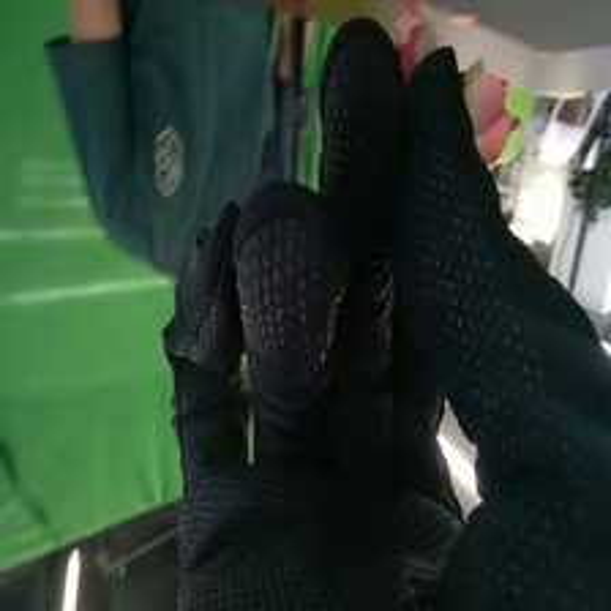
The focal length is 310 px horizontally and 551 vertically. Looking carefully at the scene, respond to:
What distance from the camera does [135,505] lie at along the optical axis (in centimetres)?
127.2

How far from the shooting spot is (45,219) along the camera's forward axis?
950 millimetres

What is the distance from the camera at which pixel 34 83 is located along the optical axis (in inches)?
34.54

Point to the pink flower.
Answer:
(489,110)

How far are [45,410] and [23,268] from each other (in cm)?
28.6

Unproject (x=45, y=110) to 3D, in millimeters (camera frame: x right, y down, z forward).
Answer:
(-778, -321, 903)

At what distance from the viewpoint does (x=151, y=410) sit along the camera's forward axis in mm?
1262

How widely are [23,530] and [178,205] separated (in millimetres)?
968

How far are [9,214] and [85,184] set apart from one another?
469 millimetres

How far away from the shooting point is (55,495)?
1105 millimetres

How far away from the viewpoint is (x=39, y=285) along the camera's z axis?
0.97m

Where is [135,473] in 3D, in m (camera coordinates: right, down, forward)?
(-0.711, 0.392, 1.255)

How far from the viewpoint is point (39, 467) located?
1.06 meters

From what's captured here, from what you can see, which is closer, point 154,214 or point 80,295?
point 154,214

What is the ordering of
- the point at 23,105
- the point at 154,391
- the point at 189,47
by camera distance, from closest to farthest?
the point at 189,47 → the point at 23,105 → the point at 154,391

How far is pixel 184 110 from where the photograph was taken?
648 mm

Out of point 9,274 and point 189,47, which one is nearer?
point 189,47

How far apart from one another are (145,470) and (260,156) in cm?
96.2
